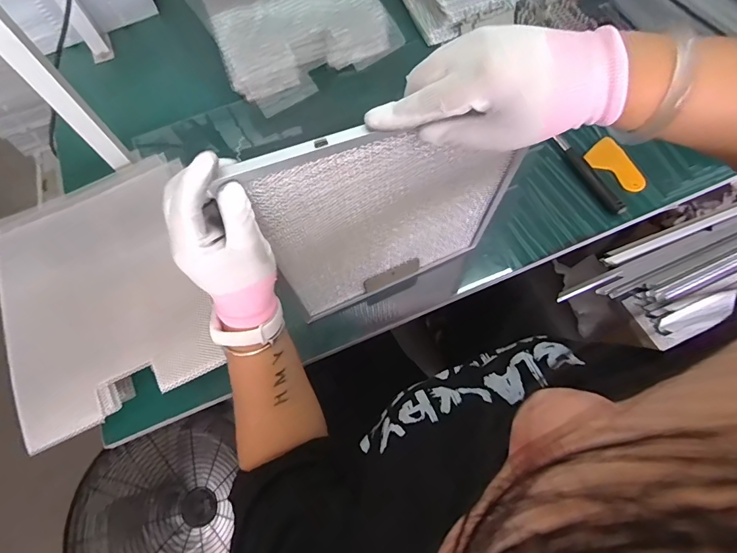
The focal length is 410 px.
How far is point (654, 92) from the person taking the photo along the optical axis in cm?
26.8

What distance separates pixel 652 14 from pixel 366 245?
24.14 inches

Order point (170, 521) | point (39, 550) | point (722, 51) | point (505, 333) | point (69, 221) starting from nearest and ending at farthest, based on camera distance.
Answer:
1. point (722, 51)
2. point (69, 221)
3. point (170, 521)
4. point (505, 333)
5. point (39, 550)

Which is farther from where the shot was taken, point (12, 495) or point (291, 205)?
point (12, 495)

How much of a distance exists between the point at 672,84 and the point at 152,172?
0.651 meters

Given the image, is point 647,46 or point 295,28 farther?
point 295,28

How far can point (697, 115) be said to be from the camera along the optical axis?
0.270 metres

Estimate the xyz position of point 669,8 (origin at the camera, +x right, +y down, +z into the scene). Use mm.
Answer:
(453, -403, 615)

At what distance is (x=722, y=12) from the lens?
1.852 ft

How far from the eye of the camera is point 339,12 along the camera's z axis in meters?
0.713

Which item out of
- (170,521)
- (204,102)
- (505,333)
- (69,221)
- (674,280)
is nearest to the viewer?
(69,221)

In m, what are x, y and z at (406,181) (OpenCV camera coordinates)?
(0.035, -0.089, 0.380)

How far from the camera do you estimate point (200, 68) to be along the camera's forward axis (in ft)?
3.081

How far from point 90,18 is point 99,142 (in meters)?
0.373

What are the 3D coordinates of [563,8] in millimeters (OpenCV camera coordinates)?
(349, -477, 729)

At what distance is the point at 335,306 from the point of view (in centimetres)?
58.4

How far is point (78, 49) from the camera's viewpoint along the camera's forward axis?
826 millimetres

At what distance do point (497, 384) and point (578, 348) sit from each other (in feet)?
0.241

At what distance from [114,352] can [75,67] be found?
63.6cm

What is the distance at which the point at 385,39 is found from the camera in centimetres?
71.5

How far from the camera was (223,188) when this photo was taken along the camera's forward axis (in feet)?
0.968

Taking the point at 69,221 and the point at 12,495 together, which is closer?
the point at 69,221

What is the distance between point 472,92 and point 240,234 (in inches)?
7.48
